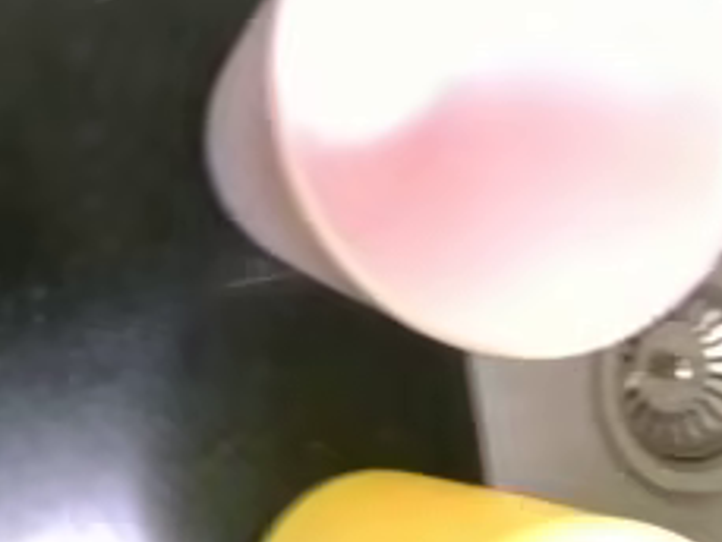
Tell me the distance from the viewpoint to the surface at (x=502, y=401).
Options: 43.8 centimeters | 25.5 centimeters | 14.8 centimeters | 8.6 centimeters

25.5 centimeters

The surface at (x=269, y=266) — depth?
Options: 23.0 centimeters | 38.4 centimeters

23.0 centimeters

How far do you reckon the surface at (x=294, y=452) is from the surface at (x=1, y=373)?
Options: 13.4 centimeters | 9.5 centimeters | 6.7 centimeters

6.7 centimeters

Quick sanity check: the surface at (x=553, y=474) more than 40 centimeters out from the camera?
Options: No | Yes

No

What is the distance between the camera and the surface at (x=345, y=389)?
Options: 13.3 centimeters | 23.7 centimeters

23.7 centimeters

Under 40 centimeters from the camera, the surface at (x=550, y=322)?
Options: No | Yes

Yes

